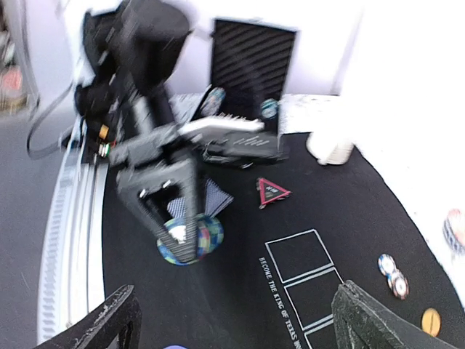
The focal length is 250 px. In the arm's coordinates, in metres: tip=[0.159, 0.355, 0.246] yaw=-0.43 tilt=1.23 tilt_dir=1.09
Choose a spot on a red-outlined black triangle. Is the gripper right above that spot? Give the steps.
Red-outlined black triangle: pixel (283, 193)
Where the gripper would land: (212, 347)
Error right in the image: about 0.120 m
Error up in the image: about 0.259 m
Image right, in the arm's axes = (cos(yaw), sin(yaw)) = (cos(-0.43), sin(-0.43)) = (0.909, -0.417)
Image up, in the arm's axes = (-sin(yaw), cos(yaw)) = (0.417, 0.909)
Move = error right * image right + error up * image up = 0.120 * (0.909, -0.417) + 0.259 * (0.417, 0.909) = (0.217, 0.185) m
Goal = tip + move = (0.159, 0.355) + (0.217, 0.185) = (0.376, 0.540) m
Distance to move = sqrt(0.217^2 + 0.185^2) = 0.285 m
Lined up (within 0.02 m)? 0.285 >= 0.02, so no
